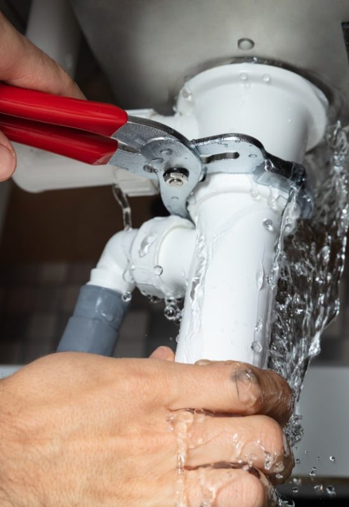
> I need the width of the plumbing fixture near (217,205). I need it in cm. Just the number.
9.3
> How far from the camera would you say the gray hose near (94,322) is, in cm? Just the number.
52.4
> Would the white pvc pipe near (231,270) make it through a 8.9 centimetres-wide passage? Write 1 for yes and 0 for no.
1
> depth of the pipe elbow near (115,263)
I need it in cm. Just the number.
53.4
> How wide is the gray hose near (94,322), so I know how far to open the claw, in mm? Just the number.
26
